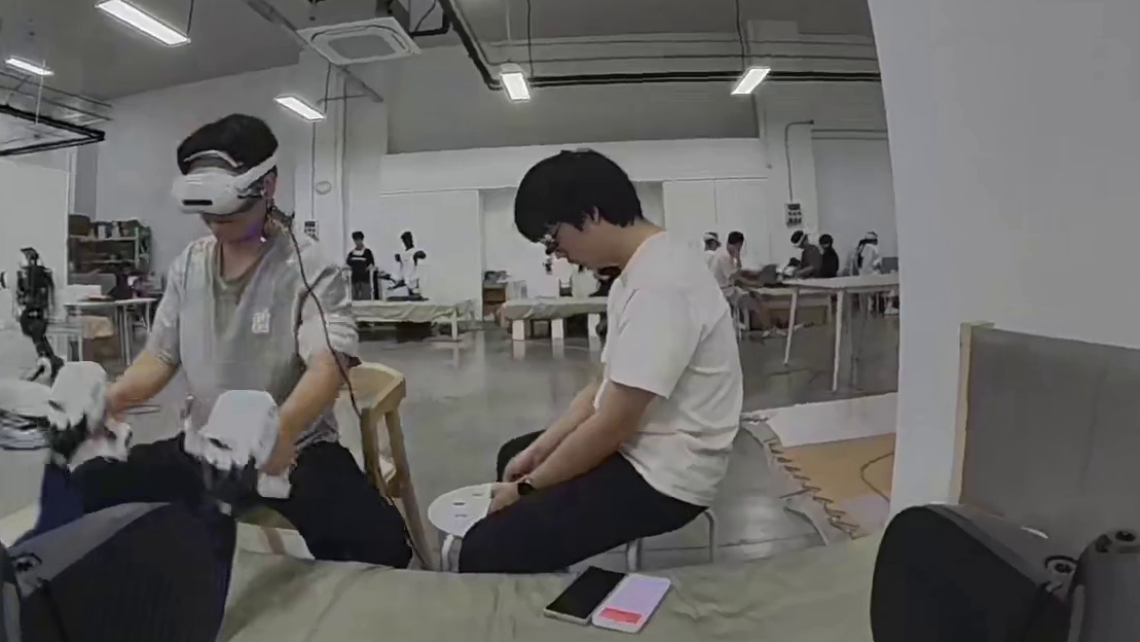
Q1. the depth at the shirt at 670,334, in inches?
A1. 40.4 inches.

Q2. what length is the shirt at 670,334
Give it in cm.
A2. 48.9 centimetres.

